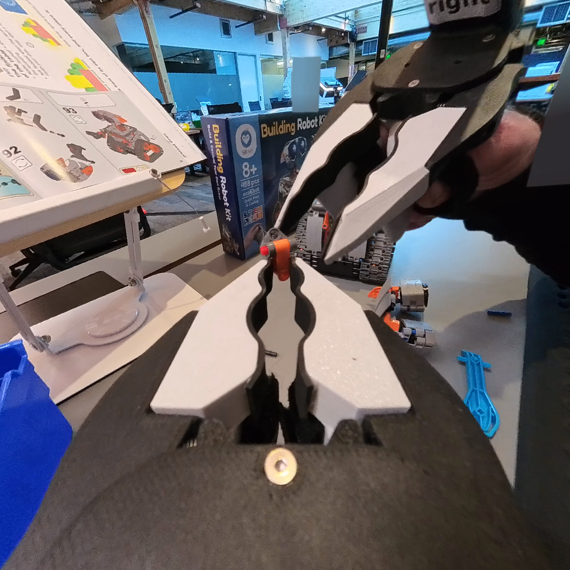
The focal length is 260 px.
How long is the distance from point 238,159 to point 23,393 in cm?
35.7

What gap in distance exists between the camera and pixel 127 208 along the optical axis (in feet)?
0.969

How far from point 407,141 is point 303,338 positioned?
11.9 cm

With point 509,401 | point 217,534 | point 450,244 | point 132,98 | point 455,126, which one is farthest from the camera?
point 450,244

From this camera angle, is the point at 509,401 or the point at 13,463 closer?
the point at 13,463

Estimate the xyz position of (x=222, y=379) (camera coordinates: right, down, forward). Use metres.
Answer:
(-0.017, 0.026, 0.069)

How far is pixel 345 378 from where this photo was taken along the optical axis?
0.070 meters

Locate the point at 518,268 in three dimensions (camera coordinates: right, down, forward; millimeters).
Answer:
(366, -25, 410)

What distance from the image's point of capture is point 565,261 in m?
0.231

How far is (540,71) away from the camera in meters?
4.025

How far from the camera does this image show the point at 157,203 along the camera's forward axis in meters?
3.332

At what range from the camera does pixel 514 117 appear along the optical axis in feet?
0.560

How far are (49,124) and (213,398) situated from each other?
35.0 centimetres

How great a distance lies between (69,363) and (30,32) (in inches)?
15.37

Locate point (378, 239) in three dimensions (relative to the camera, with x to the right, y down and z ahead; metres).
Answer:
(0.137, -0.066, 0.380)

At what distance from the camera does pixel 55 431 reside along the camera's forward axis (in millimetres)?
205

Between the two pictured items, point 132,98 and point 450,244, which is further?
point 450,244

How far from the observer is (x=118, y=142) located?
0.307 metres

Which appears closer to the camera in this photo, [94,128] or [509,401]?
[509,401]

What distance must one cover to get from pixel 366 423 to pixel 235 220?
0.413m

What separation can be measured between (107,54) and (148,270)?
316 millimetres

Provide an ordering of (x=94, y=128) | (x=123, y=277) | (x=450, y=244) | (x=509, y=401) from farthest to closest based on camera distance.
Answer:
1. (x=450, y=244)
2. (x=123, y=277)
3. (x=94, y=128)
4. (x=509, y=401)

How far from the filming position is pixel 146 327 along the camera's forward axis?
34.2 centimetres
